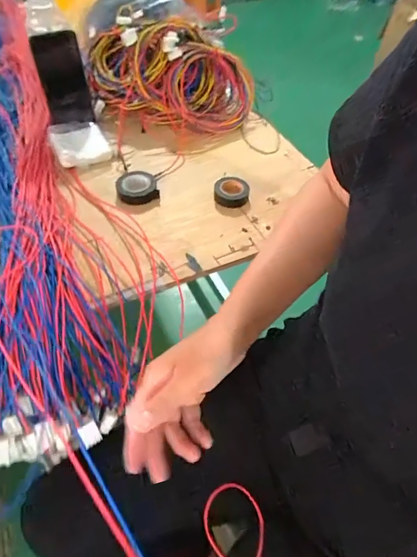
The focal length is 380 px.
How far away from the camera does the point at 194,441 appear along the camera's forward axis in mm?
343

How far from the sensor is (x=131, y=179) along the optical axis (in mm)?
575

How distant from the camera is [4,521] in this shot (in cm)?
82.5

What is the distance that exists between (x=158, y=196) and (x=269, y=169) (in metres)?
0.192

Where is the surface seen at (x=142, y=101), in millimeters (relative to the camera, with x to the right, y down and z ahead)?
(-119, -314, 667)

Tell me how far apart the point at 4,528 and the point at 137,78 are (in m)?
0.951

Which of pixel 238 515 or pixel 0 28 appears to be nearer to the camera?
pixel 238 515

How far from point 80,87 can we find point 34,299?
0.492 meters

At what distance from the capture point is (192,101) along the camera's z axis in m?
0.672

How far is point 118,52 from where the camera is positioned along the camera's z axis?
69.4cm

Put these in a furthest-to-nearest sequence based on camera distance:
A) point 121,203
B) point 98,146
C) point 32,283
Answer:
point 98,146
point 121,203
point 32,283

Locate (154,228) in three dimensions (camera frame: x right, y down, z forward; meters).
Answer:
(-0.077, -0.071, 0.542)

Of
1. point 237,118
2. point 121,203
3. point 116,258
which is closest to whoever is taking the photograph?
point 116,258

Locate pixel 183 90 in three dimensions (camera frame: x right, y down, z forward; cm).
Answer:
(-4.6, -33.8, 67.5)

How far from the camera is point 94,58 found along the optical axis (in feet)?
2.310

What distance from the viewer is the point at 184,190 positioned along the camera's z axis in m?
0.588

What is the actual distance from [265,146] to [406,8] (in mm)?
1356

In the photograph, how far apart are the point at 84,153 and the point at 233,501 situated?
55.7cm

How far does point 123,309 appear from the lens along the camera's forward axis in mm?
470

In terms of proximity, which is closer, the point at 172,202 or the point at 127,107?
the point at 172,202

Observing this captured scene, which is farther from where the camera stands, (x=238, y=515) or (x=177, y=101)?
(x=177, y=101)

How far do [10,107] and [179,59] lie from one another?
0.325 metres

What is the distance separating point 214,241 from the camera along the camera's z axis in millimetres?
530
